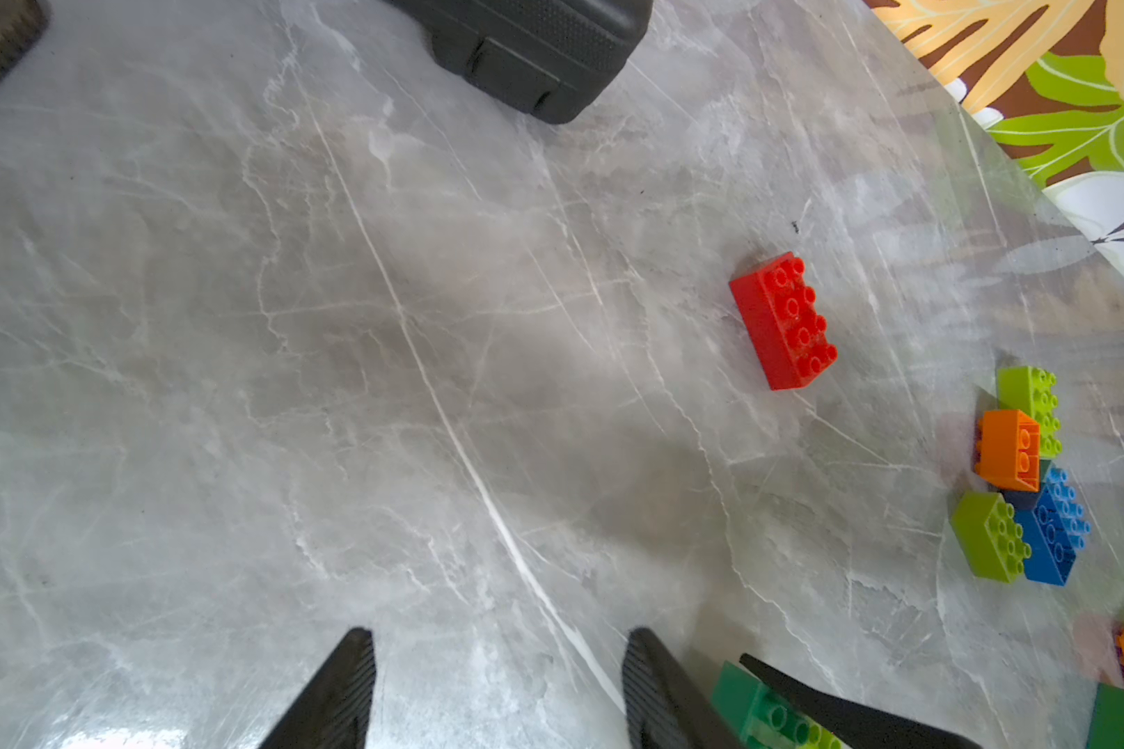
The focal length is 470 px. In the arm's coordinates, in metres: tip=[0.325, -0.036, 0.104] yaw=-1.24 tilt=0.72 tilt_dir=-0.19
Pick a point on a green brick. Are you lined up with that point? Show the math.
Green brick: at (761, 715)
Where the gripper would land, going straight down: (400, 568)
Gap right in the picture: about 0.140 m
Gap up in the picture: about -0.059 m
Picture right, in the arm's axes = (cos(yaw), sin(yaw)) = (cos(-1.24), sin(-1.24)) = (0.325, -0.946)
Picture up, in the arm's axes = (-sin(yaw), cos(yaw)) = (0.946, 0.325)
Move = gap right * picture right + gap up * picture up = 0.140 * (0.325, -0.946) + (-0.059) * (0.946, 0.325) = (-0.010, -0.152) m
Goal = tip + move = (0.325, -0.036) + (-0.010, -0.152) = (0.315, -0.188) m
Distance to move = sqrt((-0.010)^2 + (-0.152)^2) = 0.152 m
Lined up (within 0.02 m)? 0.152 >= 0.02, so no
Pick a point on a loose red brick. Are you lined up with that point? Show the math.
Loose red brick: at (783, 321)
Where the gripper would land, going straight down: (400, 568)
Gap right in the picture: about 0.197 m
Gap up in the picture: about 0.107 m
Picture right, in the arm's axes = (cos(yaw), sin(yaw)) = (cos(-1.24), sin(-1.24)) = (0.325, -0.946)
Picture up, in the arm's axes = (-sin(yaw), cos(yaw)) = (0.946, 0.325)
Move = gap right * picture right + gap up * picture up = 0.197 * (0.325, -0.946) + 0.107 * (0.946, 0.325) = (0.165, -0.152) m
Goal = tip + move = (0.325, -0.036) + (0.165, -0.152) = (0.490, -0.188) m
Distance to move = sqrt(0.165^2 + (-0.152)^2) = 0.224 m
Lined up (within 0.02 m)? 0.224 >= 0.02, so no
